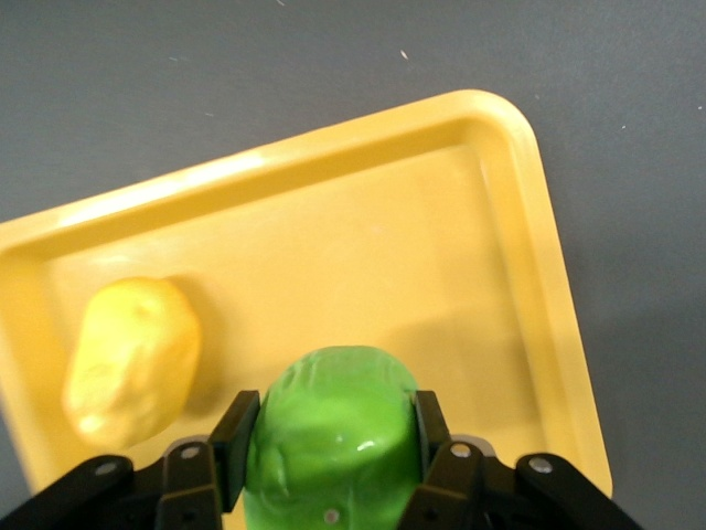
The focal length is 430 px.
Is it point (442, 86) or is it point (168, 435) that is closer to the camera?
point (442, 86)

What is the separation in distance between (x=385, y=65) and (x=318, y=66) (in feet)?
0.131

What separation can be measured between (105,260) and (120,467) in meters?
0.196

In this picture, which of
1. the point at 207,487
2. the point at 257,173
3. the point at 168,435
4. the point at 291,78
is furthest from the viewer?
the point at 168,435

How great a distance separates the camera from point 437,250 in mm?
257

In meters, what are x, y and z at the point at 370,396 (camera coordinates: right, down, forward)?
(0.004, 0.041, 0.134)

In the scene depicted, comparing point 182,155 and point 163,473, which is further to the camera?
point 182,155

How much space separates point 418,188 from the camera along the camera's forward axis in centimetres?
25.5

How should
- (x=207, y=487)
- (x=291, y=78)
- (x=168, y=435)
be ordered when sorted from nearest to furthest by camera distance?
(x=207, y=487) < (x=291, y=78) < (x=168, y=435)

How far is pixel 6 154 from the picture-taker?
0.265 m

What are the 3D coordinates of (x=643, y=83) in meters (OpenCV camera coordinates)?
(0.167, -0.107, 0.246)

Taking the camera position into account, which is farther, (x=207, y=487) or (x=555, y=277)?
(x=555, y=277)

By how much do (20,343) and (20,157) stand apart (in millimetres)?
117

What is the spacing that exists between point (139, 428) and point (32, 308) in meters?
0.108

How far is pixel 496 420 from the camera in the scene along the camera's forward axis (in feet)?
0.870

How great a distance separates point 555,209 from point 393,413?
0.181 m

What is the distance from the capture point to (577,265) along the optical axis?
257 mm

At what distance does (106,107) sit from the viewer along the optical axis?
25.9cm

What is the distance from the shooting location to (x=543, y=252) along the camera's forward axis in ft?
0.763

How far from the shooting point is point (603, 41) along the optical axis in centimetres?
24.5

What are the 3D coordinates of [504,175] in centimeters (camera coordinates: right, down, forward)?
(8.4, -5.2, 23.9)

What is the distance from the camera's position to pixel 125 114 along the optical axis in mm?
259

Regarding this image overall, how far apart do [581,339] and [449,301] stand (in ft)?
0.282
